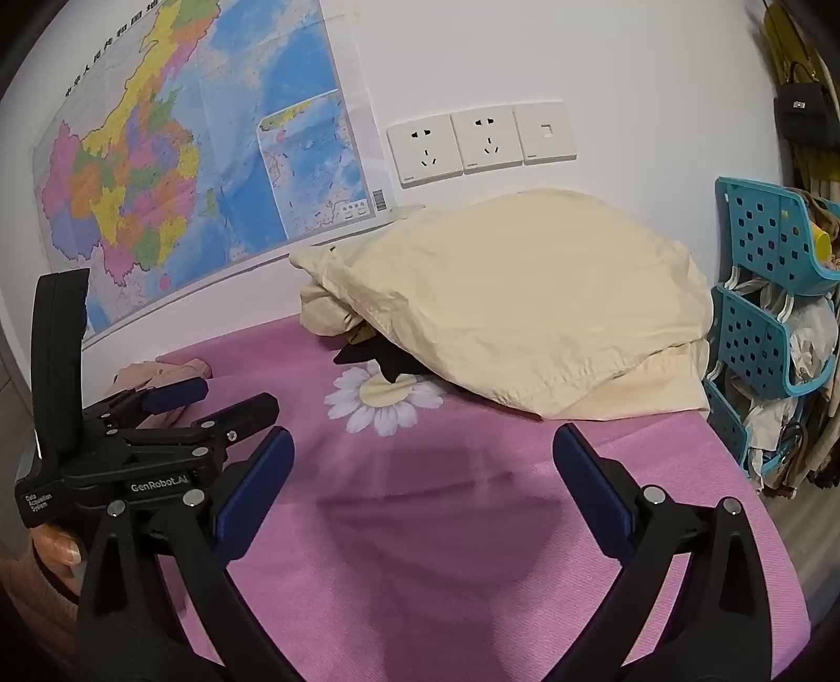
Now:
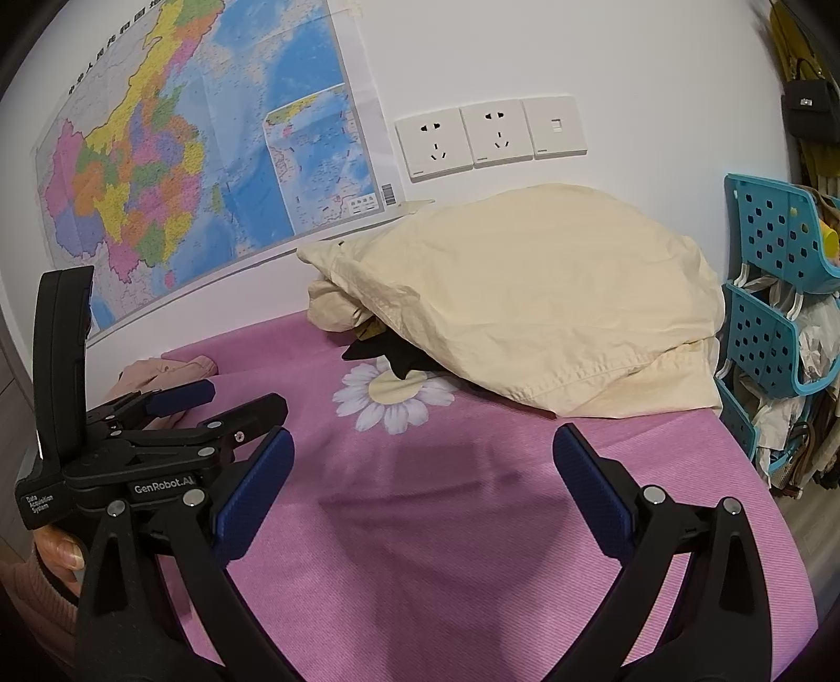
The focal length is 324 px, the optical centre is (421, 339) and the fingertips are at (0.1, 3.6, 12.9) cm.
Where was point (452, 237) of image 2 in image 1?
[441, 243]
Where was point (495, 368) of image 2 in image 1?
[482, 371]
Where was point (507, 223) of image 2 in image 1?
[495, 229]
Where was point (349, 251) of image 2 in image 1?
[341, 256]
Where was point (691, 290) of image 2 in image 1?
[679, 294]
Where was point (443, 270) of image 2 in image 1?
[433, 276]
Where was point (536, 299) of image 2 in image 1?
[523, 304]
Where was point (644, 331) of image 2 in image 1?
[631, 335]
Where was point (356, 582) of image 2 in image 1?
[346, 580]
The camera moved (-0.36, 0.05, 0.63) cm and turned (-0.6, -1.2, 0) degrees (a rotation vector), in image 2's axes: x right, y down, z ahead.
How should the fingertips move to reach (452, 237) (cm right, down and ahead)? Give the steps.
Match in image 1: (441, 243)
Lens distortion: small
With the camera's turn undone = (441, 243) rotated by (0.6, 1.2, 0) degrees = (448, 239)
Parallax in x = 448 − 452 = -4 px, too small to triangulate
Depth ≈ 29.5 cm
Right of the camera ≈ 3.0 cm
Down from the camera ≈ -9.7 cm
From the fingertips = (right, down, depth) − fingertips = (3.0, -9.7, 29.5) − (0.1, 3.6, 12.9) = (2.9, -13.3, 16.6) cm
If I closed now, would that point be between the fingertips? no
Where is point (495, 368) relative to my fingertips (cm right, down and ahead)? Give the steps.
Match in image 1: (482, 371)
Lens distortion: small
With the camera's turn undone = (482, 371) rotated by (0.6, 1.2, 0) degrees = (489, 368)
Parallax in x = 489 − 495 = -6 px, too small to triangulate
Depth ≈ 24.6 cm
Right of the camera = (x − centre x) × depth / focal length = (495 − 421) × 24.6 / 324 = 5.6 cm
Down from the camera = (y − centre y) × depth / focal length = (368 − 339) × 24.6 / 324 = 2.2 cm
From the fingertips = (right, down, depth) − fingertips = (5.6, 2.2, 24.6) − (0.1, 3.6, 12.9) = (5.5, -1.4, 11.7) cm
If I closed now, would that point be between the fingertips? no
